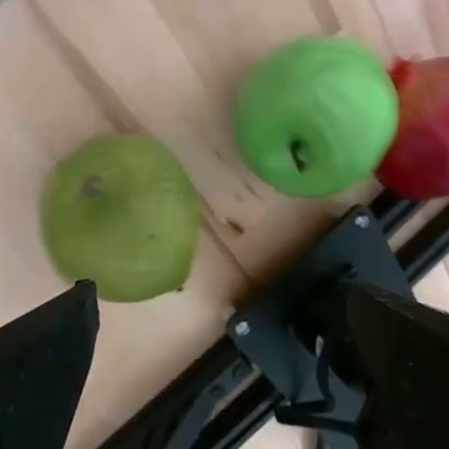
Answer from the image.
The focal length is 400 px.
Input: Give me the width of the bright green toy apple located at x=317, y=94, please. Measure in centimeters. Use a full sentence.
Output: The bright green toy apple located at x=317, y=94 is roughly 7.8cm across.
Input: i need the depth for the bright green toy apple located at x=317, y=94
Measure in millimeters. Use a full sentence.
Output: In this image, the depth of the bright green toy apple located at x=317, y=94 is roughly 182mm.
